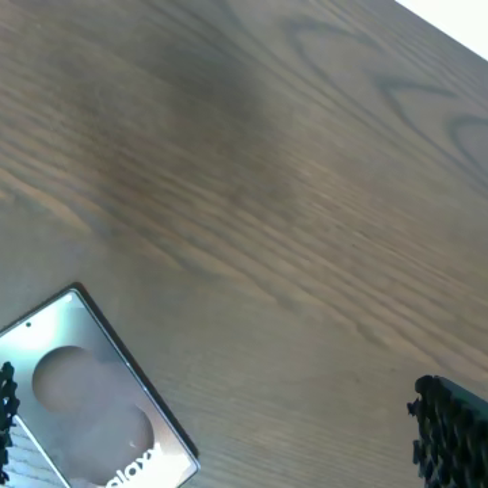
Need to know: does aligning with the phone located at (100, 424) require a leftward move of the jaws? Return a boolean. true
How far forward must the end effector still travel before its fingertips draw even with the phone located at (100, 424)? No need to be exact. 0.15m
